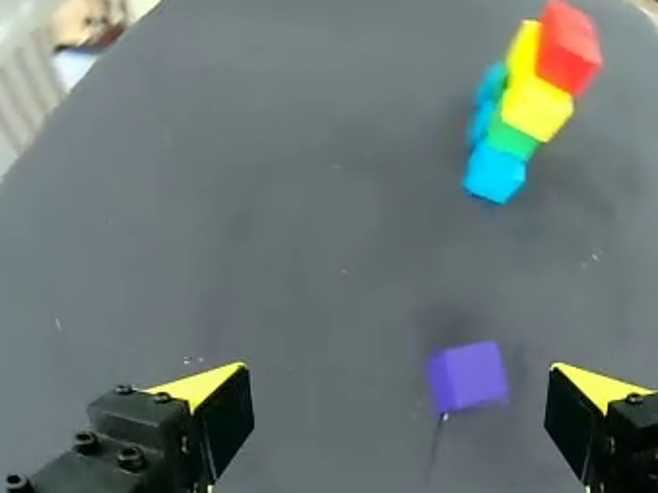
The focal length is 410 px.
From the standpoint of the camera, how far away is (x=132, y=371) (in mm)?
196

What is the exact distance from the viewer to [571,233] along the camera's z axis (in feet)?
0.84

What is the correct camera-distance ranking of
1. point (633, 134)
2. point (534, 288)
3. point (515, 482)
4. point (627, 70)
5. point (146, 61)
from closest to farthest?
point (515, 482)
point (534, 288)
point (146, 61)
point (633, 134)
point (627, 70)

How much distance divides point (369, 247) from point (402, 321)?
0.05 metres

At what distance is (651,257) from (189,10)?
0.47m

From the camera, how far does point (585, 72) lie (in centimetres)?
18.1

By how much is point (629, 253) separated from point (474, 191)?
0.458 ft

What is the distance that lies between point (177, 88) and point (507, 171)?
0.25 m

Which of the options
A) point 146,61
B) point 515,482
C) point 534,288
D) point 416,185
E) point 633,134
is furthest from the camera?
point 633,134

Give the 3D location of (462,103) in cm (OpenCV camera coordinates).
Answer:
(10.5, -11.6, 30.5)

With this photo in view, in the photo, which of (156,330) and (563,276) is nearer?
(156,330)

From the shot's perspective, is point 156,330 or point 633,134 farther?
point 633,134

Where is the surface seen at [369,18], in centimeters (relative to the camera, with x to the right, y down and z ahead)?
(3.0, -21.6, 34.6)

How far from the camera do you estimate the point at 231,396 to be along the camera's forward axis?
96mm

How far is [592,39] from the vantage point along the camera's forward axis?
0.601 feet

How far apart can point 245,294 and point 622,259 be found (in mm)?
266

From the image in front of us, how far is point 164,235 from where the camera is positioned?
9.16 inches

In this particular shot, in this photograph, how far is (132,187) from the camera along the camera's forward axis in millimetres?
245

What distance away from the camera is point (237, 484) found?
177 mm

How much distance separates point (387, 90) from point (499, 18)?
0.689 feet

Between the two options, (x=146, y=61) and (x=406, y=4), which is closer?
(x=146, y=61)

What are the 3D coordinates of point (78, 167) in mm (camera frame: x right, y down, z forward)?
(-180, -51, 248)

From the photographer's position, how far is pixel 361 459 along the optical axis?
0.615ft
